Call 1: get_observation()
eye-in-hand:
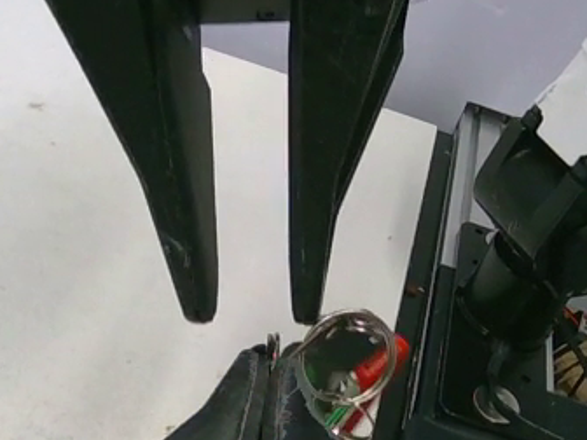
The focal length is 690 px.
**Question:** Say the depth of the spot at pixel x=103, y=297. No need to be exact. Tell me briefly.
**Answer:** Somewhere near 16 inches.

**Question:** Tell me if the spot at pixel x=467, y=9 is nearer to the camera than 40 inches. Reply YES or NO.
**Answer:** YES

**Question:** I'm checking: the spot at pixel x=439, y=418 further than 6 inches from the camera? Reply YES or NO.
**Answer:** YES

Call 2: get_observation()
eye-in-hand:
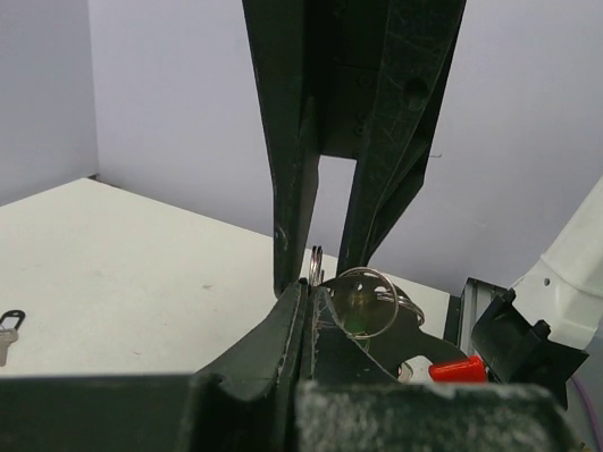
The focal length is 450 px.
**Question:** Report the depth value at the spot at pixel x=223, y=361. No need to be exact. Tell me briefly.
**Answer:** Depth: 3 inches.

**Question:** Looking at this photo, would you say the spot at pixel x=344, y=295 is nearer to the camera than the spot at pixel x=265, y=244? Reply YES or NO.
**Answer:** YES

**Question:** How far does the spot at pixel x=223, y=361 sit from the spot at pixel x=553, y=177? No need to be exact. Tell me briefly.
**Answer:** I get 26 inches.

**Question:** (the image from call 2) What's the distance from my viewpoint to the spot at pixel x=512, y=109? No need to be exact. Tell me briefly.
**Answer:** The spot at pixel x=512, y=109 sits about 24 inches away.

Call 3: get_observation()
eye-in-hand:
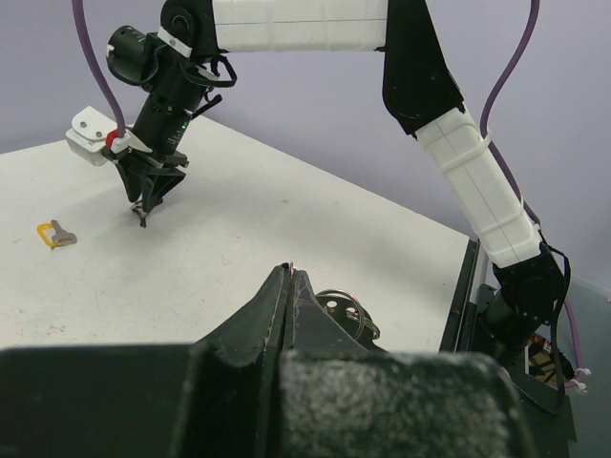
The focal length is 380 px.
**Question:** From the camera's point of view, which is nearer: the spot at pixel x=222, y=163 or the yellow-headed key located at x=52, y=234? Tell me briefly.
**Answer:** The yellow-headed key located at x=52, y=234 sits closer.

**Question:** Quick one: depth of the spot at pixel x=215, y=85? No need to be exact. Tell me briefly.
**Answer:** Close to 17 inches.

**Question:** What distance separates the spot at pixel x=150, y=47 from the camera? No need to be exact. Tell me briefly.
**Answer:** Close to 16 inches.

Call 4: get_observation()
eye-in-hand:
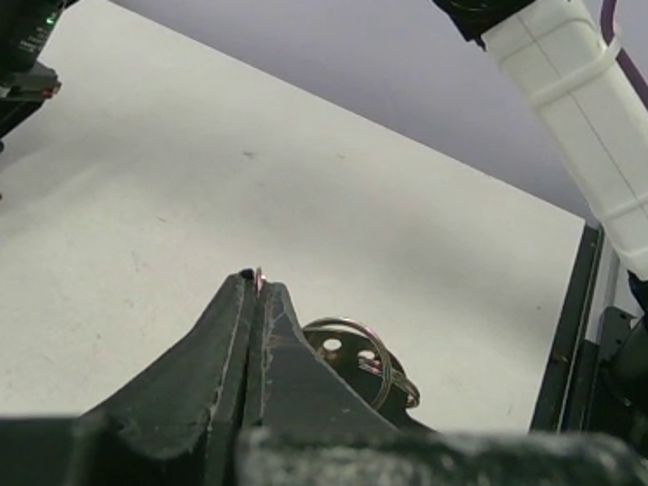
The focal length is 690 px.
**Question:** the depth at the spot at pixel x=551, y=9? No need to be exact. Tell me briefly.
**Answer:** Depth: 15 inches.

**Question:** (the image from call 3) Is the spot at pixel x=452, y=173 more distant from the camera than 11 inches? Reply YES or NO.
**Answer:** YES

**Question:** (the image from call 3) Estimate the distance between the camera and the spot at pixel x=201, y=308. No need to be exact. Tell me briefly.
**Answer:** Approximately 17 inches.

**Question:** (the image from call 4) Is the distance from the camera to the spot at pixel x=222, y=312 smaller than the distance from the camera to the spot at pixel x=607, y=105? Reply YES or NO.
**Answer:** YES

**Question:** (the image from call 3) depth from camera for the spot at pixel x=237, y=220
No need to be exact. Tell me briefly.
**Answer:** 23 inches.

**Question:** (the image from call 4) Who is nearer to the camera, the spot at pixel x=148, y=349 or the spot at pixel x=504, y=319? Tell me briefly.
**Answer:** Should be the spot at pixel x=148, y=349.

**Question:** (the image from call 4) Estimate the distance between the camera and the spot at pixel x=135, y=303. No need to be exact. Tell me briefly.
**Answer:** 18 inches.

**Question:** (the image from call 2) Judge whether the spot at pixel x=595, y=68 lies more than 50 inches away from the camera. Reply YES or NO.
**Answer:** NO

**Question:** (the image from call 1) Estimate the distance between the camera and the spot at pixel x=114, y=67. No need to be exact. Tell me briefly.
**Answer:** It's 5 inches away.

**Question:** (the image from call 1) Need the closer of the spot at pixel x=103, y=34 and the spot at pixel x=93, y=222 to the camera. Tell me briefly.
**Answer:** Looks like the spot at pixel x=103, y=34.

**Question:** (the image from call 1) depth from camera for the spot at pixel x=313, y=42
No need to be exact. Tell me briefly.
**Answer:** I'd say 5 inches.

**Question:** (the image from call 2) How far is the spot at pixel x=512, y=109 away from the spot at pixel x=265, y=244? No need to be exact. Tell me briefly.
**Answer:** They're about 17 inches apart.

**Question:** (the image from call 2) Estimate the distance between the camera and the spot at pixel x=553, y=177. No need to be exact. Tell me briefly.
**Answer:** 24 inches from the camera.

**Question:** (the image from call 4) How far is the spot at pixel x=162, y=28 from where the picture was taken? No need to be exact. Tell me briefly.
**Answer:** I'd say 33 inches.

